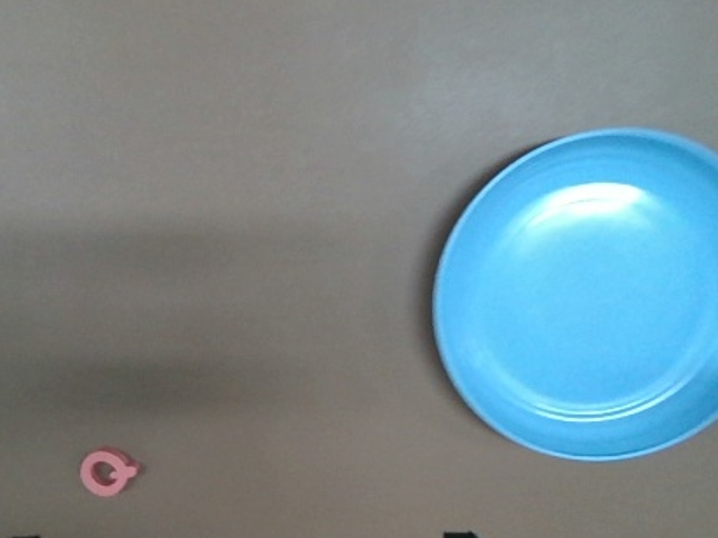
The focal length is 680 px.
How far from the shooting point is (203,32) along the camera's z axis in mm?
399

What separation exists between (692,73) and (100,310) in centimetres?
38.5

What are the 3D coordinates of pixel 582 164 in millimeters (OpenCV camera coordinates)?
(130, -61, 413)

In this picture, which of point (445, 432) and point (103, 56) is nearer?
point (103, 56)

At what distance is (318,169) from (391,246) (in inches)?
2.56

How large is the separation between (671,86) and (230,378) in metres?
0.32

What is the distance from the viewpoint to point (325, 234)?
0.42m

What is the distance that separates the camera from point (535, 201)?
0.42m

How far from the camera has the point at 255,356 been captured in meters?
0.43

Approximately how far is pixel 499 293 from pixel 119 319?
0.792ft

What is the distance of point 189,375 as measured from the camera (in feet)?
1.41

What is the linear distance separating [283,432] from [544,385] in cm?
16.9

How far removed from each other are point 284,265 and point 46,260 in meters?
0.15

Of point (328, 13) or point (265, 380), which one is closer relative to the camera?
point (328, 13)

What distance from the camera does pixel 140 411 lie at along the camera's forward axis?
1.422ft

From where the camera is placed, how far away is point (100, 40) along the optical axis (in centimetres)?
39.8

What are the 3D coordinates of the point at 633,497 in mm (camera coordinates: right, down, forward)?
(178, 150, 453)

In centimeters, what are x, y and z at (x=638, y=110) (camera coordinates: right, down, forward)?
(16.2, -9.2, 41.6)

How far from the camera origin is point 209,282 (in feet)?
1.39

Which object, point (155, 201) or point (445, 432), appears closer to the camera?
point (155, 201)

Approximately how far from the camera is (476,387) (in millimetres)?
422
